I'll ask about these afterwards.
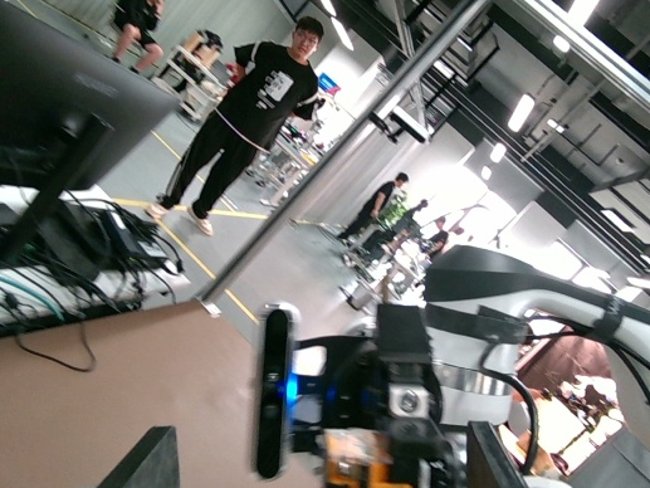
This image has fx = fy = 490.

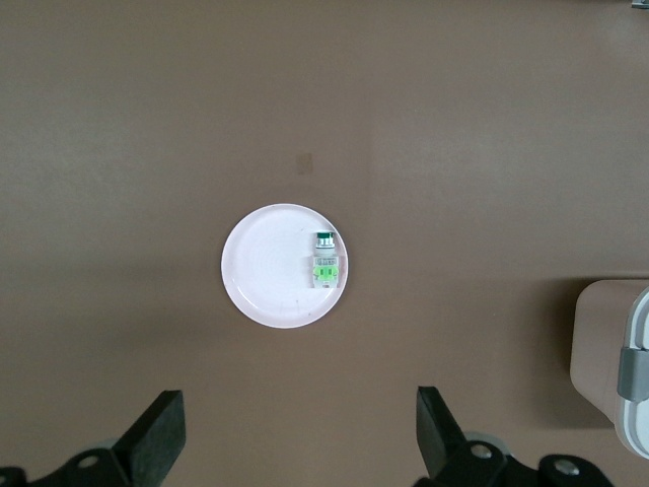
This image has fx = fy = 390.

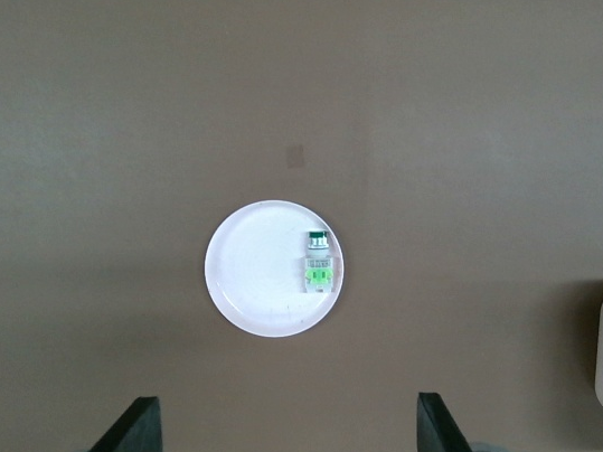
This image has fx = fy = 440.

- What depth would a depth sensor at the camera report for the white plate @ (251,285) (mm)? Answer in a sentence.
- It's about 595 mm away.
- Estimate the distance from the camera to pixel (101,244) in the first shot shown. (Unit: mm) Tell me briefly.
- About 1135 mm from the camera.
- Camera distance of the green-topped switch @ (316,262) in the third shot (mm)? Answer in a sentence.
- The green-topped switch @ (316,262) in the third shot sits about 566 mm away.
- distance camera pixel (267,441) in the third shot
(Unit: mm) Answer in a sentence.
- I'd say 610 mm.
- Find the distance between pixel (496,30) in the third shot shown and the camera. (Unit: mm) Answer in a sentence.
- I'd say 573 mm.
